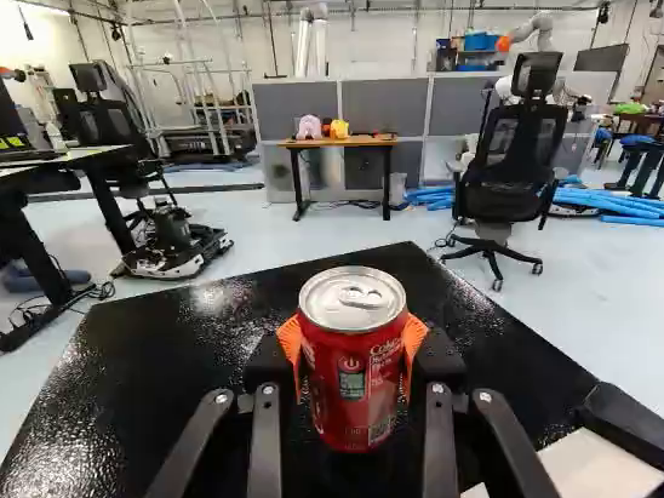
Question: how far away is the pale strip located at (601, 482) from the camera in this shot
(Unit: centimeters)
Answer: Depth: 15.9 cm.

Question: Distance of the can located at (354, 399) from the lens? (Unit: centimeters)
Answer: 15.1 cm or so.

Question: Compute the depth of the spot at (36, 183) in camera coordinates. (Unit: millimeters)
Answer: It's 1488 mm away.

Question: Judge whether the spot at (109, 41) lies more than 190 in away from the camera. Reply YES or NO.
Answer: YES

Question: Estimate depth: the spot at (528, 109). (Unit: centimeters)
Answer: I'd estimate 132.5 cm.

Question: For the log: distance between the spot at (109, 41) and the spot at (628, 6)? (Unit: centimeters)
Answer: Just about 1070.0 cm.

